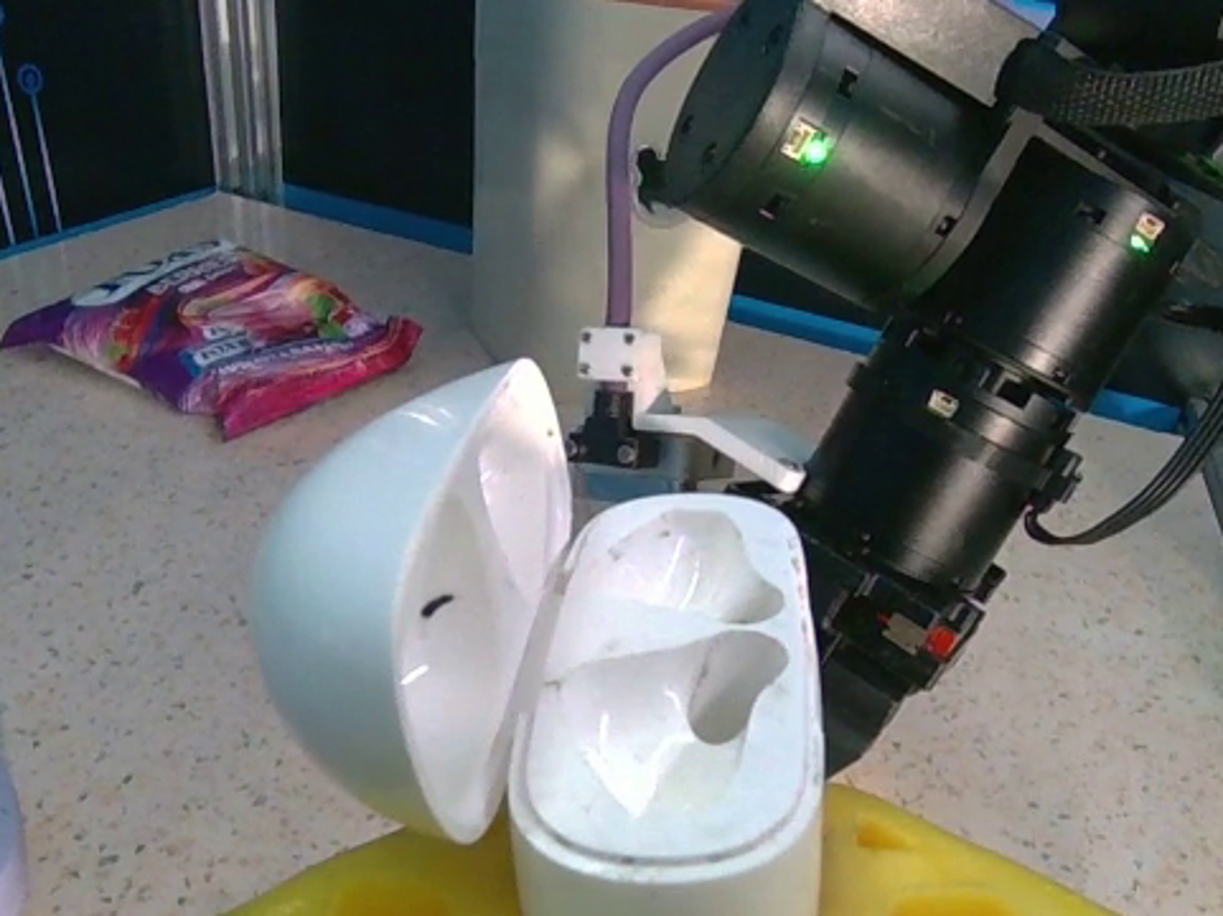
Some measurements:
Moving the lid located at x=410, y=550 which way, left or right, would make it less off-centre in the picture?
right
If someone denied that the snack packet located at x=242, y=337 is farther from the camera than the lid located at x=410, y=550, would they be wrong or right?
wrong
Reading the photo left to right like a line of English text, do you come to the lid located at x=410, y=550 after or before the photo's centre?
before
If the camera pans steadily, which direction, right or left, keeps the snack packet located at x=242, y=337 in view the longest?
left
